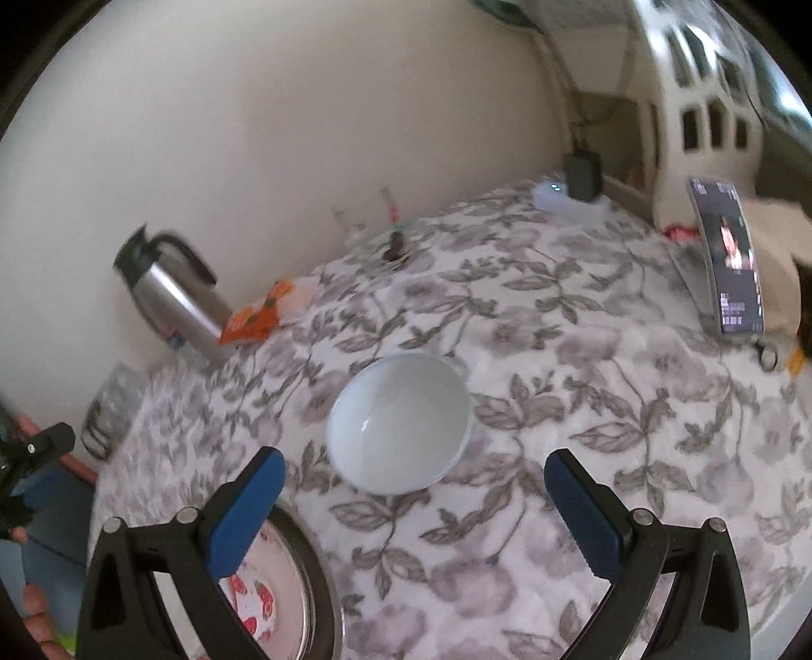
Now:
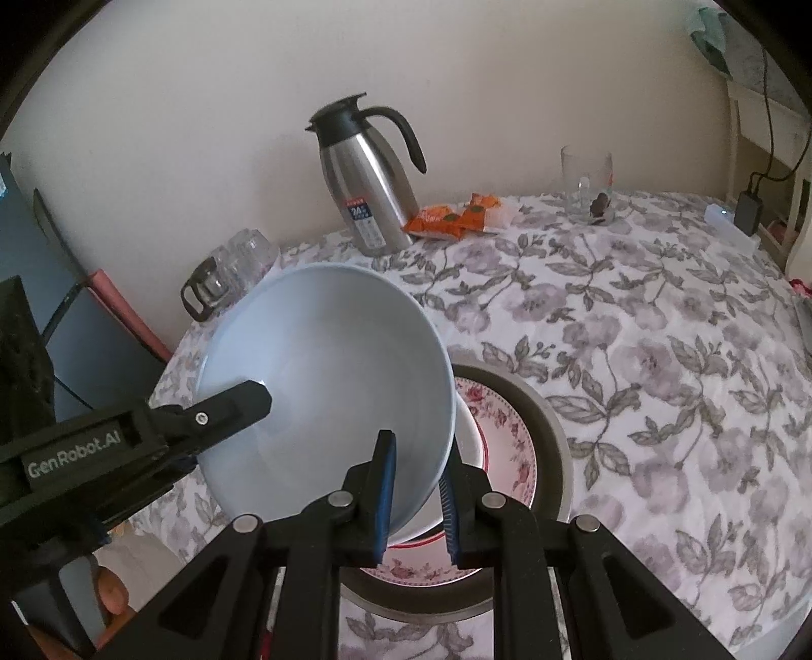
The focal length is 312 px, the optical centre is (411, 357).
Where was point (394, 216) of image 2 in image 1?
[207, 332]
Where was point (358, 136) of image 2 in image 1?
[152, 268]
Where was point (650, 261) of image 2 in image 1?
[453, 294]
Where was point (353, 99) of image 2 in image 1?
[140, 232]
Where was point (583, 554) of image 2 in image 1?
on the gripper
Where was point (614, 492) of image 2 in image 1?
[412, 600]
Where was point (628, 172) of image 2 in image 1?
[439, 189]
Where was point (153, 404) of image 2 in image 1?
[92, 544]
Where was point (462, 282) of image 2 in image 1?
[264, 390]
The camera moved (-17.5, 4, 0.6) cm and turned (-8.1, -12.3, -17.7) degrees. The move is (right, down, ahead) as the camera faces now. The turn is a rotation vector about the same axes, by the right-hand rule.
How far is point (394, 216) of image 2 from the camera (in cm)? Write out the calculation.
Match in image 1: (207, 332)
Lens distortion: too large to triangulate
Depth by eye ~ 46.4 cm
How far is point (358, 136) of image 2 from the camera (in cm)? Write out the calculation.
Match in image 1: (152, 268)
Lens distortion: too large to triangulate
Depth by eye ~ 37.4 cm
